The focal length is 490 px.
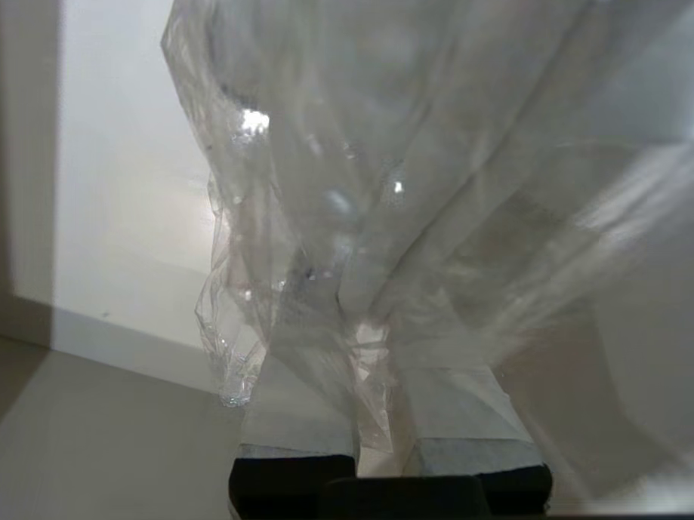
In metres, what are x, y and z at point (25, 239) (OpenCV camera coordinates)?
(-0.242, -0.015, 0.353)

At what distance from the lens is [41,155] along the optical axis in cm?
31.0

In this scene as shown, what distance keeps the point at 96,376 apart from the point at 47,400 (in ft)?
0.146

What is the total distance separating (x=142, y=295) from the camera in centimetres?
38.8

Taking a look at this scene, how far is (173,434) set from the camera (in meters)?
0.418

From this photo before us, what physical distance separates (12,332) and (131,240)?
0.168 m

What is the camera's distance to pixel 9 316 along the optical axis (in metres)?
0.401

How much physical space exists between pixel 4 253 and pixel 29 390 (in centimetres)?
11.8

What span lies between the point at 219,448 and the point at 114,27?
0.338 metres

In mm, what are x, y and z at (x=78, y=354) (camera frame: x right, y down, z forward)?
(-245, 86, 431)

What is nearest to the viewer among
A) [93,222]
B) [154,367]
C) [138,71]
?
[138,71]

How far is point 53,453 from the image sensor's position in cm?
36.3

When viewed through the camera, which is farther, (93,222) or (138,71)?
(93,222)

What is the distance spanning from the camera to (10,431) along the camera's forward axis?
14.23 inches

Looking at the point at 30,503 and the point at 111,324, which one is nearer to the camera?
the point at 30,503

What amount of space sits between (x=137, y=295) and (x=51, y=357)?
116 millimetres

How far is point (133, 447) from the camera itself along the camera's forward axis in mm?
393

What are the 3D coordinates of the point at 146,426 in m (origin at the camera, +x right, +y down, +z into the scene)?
(-0.174, 0.145, 0.412)

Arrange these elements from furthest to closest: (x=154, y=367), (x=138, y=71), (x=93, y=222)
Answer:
(x=154, y=367) > (x=93, y=222) > (x=138, y=71)

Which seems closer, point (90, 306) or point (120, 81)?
point (120, 81)

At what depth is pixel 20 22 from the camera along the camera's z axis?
0.850ft

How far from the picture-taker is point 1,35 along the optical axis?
263 millimetres

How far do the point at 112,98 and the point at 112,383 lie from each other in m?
0.262
